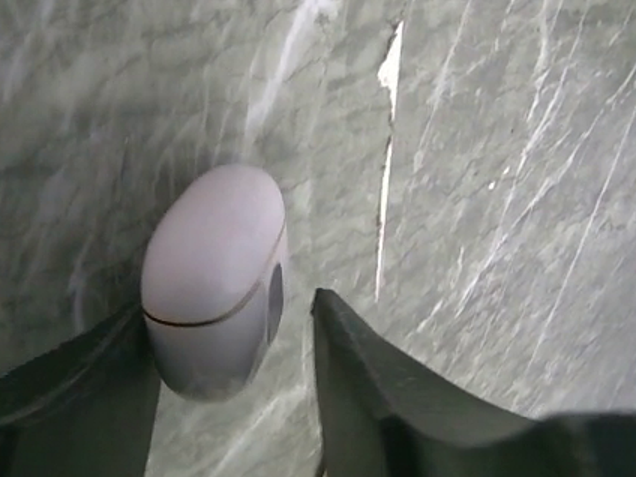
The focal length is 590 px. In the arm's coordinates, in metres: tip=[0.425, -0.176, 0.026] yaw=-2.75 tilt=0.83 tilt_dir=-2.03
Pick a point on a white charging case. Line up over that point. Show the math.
White charging case: pixel (213, 266)
Where the gripper would land: (237, 298)
Offset right in the picture ≈ -0.018 m
Offset up in the picture ≈ 0.020 m
Picture right, in the arm's axes = (cos(yaw), sin(yaw)) = (cos(-2.75), sin(-2.75)) = (-0.924, -0.382)
Picture up, in the arm's axes = (-sin(yaw), cos(yaw)) = (0.382, -0.924)
Move = offset right × picture right + offset up × picture up = -0.018 × (-0.924, -0.382) + 0.020 × (0.382, -0.924) = (0.024, -0.012) m
Target = tip + move = (0.425, -0.176) + (0.024, -0.012) = (0.449, -0.188) m
Distance to move = √(0.024² + (-0.012)²) = 0.027 m
Already lined up (within 0.02 m)? 0.027 ≥ 0.02, so no
